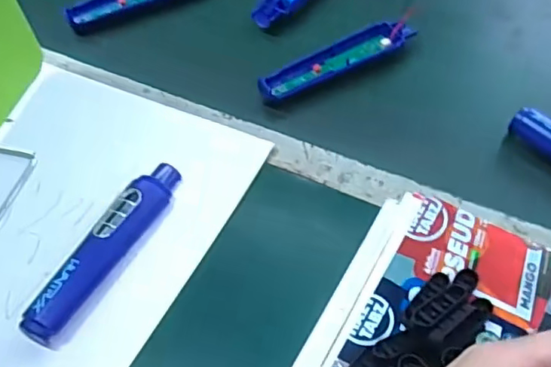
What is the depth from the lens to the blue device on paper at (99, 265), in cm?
44.4
